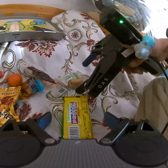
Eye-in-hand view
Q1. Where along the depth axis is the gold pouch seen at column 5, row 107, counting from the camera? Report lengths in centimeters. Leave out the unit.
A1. 13.2

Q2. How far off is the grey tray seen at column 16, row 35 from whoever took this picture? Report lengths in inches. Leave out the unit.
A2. 8.6

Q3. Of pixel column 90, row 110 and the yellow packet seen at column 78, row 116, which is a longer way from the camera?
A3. pixel column 90, row 110

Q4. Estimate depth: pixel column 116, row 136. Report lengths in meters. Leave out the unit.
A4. 0.062

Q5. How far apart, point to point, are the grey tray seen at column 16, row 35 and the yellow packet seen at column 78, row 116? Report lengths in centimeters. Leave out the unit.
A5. 29.6

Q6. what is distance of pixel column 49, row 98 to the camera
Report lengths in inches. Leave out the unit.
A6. 7.9

